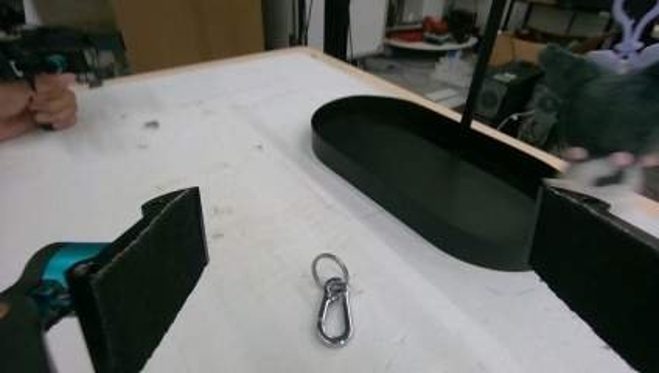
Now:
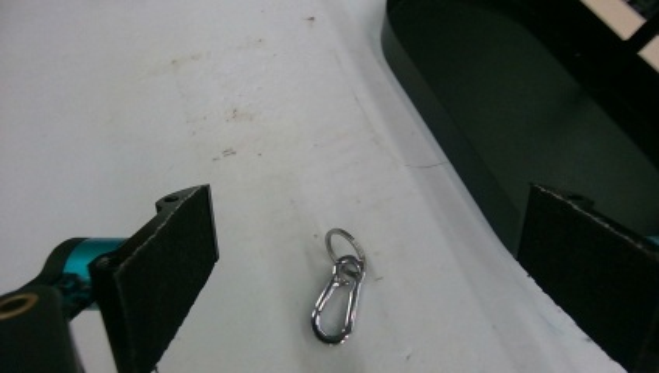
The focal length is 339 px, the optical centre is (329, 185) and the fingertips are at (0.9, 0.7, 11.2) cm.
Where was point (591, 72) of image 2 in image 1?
[453, 145]
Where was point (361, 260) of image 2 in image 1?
[344, 278]
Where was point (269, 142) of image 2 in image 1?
[248, 223]
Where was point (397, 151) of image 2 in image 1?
[346, 210]
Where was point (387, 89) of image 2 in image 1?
[327, 176]
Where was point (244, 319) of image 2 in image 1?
[260, 348]
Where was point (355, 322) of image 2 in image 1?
[352, 325]
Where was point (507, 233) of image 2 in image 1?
[442, 239]
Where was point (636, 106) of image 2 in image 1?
[486, 157]
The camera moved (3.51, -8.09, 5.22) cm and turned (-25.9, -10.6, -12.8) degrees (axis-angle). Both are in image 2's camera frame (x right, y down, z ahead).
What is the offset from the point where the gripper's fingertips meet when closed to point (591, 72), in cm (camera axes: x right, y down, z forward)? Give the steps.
Match in image 1: (453, 145)
Lens distortion: small
Corrected for the turn = (453, 145) rotated by (25.9, 10.6, 12.8) degrees = (587, 3)
Disparity in y = 3 - 72 = -69 px
Pixels from centre = 3 - 185 = -182 px
Depth = (focal length * move down - pixels from centre * move ahead) / disparity = (339 * (-8.09) - (-182) * 5.22) / (-69) = (-2742.51 - (-950.04)) / (-69) = -1792.47 / (-69) = 26.0 cm
Right of the camera: about 20.4 cm
Down from the camera: about -8.8 cm
Offset = (right, down, depth) - fingertips = (20.4, -8.8, 26.0) - (0.9, 0.7, 11.2) = (19.5, -9.5, 14.8) cm
Between the fingers? no
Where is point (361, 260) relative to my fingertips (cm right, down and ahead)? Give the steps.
Match in image 1: (344, 278)
Lens distortion: small
Corrected for the turn = (344, 278) rotated by (25.9, 10.6, 12.8) degrees = (404, 131)
Disparity in y = 131 - 260 = -129 px
Pixels from centre = 131 - 185 = -54 px
Depth = (focal length * move down - pixels from centre * move ahead) / disparity = (339 * (-8.09) - (-54) * 5.22) / (-129) = (-2742.51 - (-281.88)) / (-129) = -2460.63 / (-129) = 19.1 cm
Right of the camera = (x - centre x) * depth / focal length = (361 - 329) * 19.1 / 339 = 1.8 cm
Down from the camera = (y - centre y) * depth / focal length = (260 - 185) * 19.1 / 339 = 4.2 cm
Offset = (right, down, depth) - fingertips = (1.8, 4.2, 19.1) - (0.9, 0.7, 11.2) = (0.9, 3.5, 7.9) cm
Between the fingers? no
